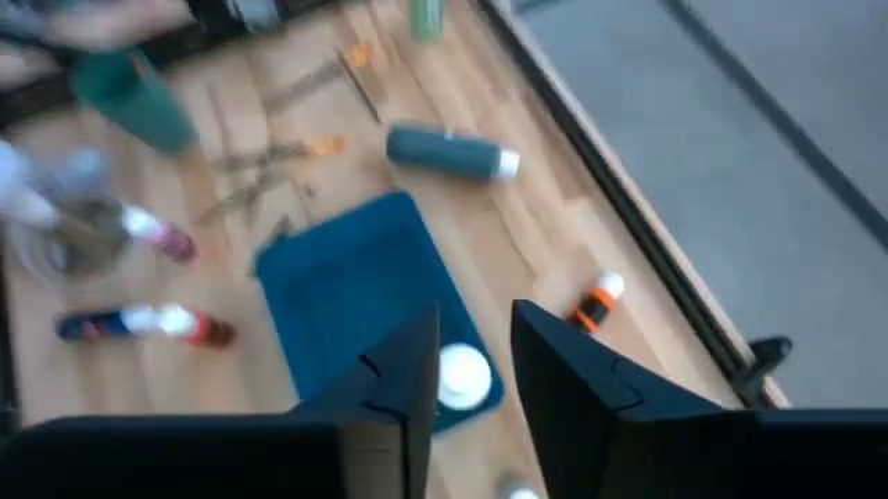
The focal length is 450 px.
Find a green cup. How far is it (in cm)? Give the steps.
Position in the image: (118, 85)
Edges: (120, 125), (154, 71)
Apparent size = √((154 - 120)² + (125 - 71)²) = 64 px
Physical size ≈ 7.6 cm
Depth = focal length × physical size / apparent size = 450 × 7.6 / 64 = 53.4 cm
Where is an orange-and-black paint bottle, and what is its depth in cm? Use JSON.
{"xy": [597, 304], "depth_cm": 48.4}
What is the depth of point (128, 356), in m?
0.519
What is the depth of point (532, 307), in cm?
10.3
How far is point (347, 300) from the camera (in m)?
0.534
